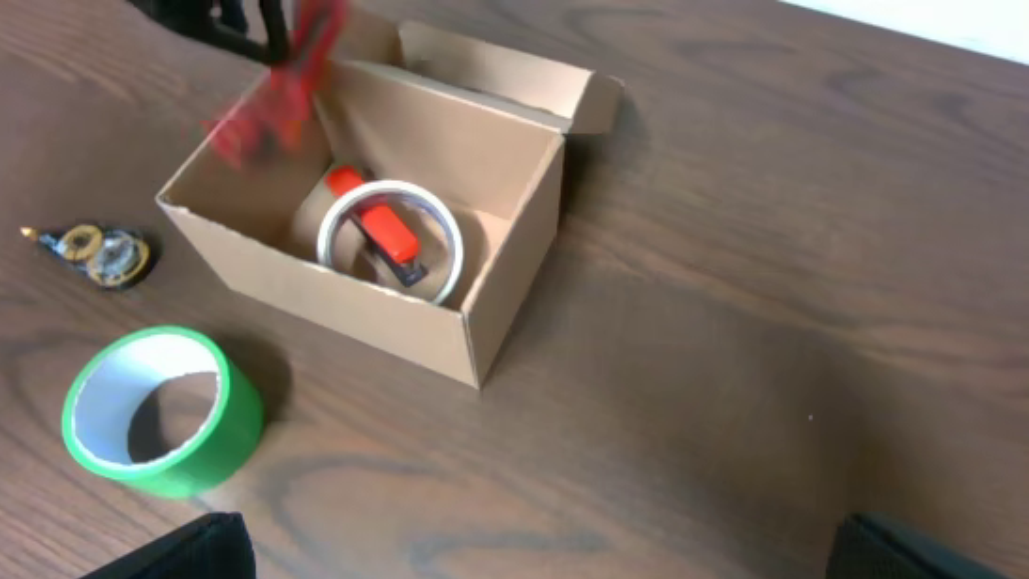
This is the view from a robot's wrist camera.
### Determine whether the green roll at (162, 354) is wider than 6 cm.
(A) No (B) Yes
B

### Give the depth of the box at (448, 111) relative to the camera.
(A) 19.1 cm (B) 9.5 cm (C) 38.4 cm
C

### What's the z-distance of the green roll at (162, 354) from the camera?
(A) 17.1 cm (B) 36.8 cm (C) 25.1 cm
B

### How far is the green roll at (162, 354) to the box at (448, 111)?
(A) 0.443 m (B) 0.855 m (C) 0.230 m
C

